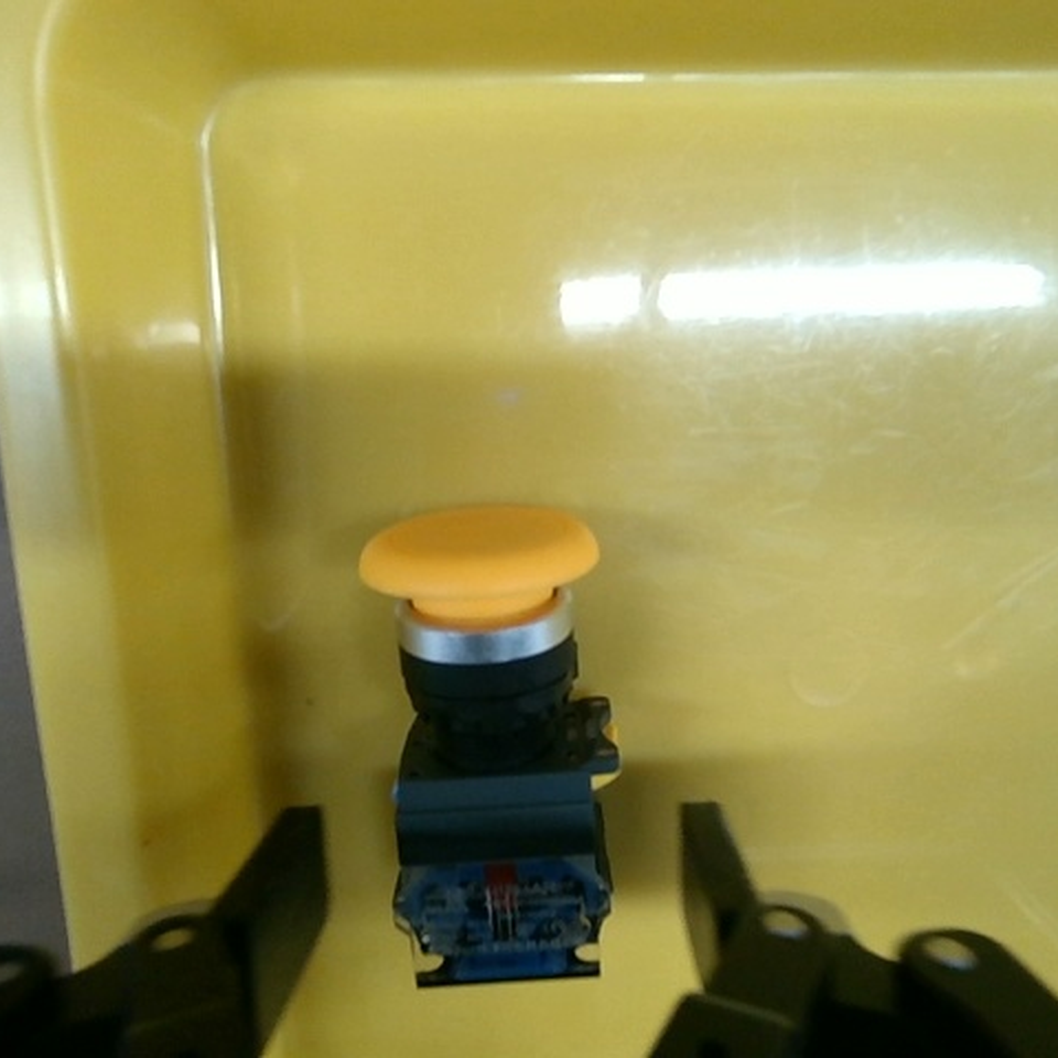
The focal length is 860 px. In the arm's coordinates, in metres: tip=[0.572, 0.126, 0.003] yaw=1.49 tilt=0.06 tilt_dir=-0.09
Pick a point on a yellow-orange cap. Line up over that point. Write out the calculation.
Yellow-orange cap: pixel (477, 567)
Where the gripper would land: (502, 842)
Gap right in the picture ≈ -0.001 m
Gap up in the picture ≈ 0.059 m
Picture right, in the arm's axes = (cos(yaw), sin(yaw)) = (cos(1.49), sin(1.49)) = (0.081, 0.997)
Picture up, in the arm's axes = (-sin(yaw), cos(yaw)) = (-0.997, 0.081)
Move = gap right × picture right + gap up × picture up = -0.001 × (0.081, 0.997) + 0.059 × (-0.997, 0.081) = (-0.059, 0.004) m
Goal = tip + move = (0.572, 0.126) + (-0.059, 0.004) = (0.513, 0.130) m
Distance to move = √((-0.059)² + 0.004²) = 0.059 m
Lined up before the move (within 0.02 m)? 0.059 ≥ 0.02, so no
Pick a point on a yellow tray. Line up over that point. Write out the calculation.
Yellow tray: pixel (854, 303)
Where the gripper would land: (502, 842)
Gap right in the picture ≈ 0.065 m
Gap up in the picture ≈ 0.101 m
Picture right, in the arm's axes = (cos(yaw), sin(yaw)) = (cos(1.49), sin(1.49)) = (0.081, 0.997)
Picture up, in the arm's axes = (-sin(yaw), cos(yaw)) = (-0.997, 0.081)
Move = gap right × picture right + gap up × picture up = 0.065 × (0.081, 0.997) + 0.101 × (-0.997, 0.081) = (-0.095, 0.073) m
Goal = tip + move = (0.572, 0.126) + (-0.095, 0.073) = (0.477, 0.199) m
Distance to move = √((-0.095)² + 0.073²) = 0.120 m
Lined up before the move (within 0.02 m)? 0.120 ≥ 0.02, so no
